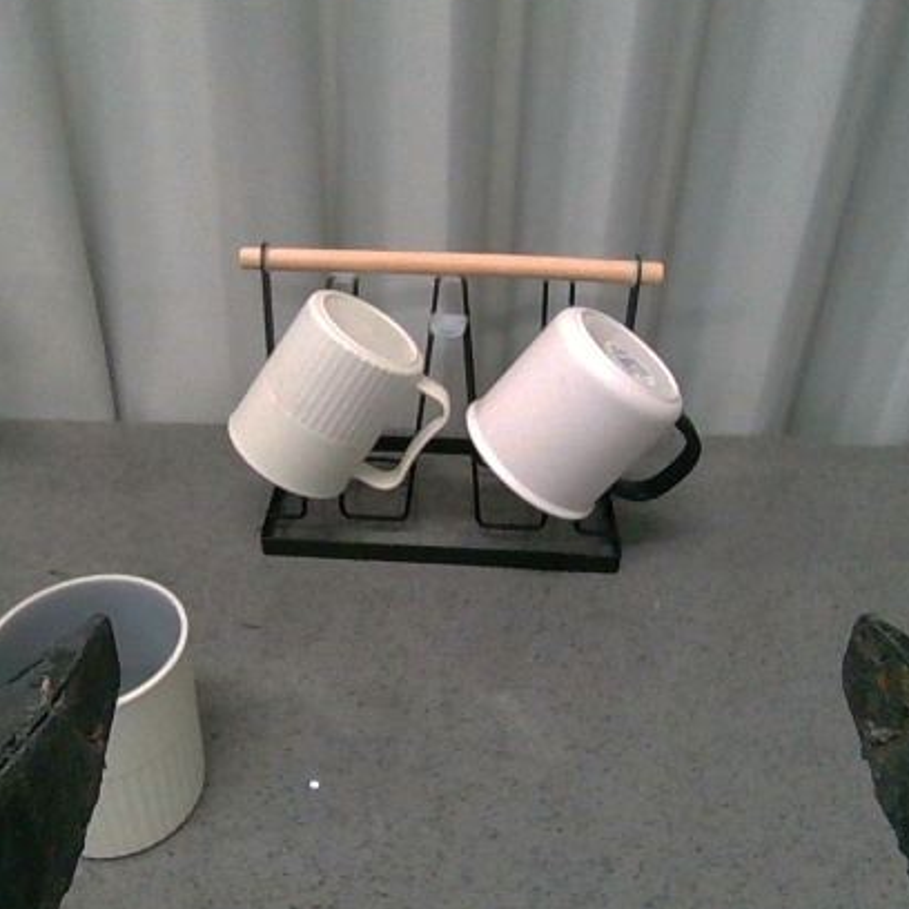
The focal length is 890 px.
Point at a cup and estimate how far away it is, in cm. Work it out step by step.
Pixel: (333, 386)
Endpoints: (289, 489), (400, 327)
Size in pixels = sqrt((400 - 289)^2 + (489 - 327)^2) = 196 px
Physical size ≈ 11.5 cm
Distance = focal length * physical size / size in pixels = 890 * 11.5 / 196 = 52.2 cm
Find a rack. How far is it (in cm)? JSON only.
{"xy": [451, 517], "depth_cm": 59.9}
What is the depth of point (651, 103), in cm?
59.2
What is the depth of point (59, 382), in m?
0.695
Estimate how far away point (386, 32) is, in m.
0.572
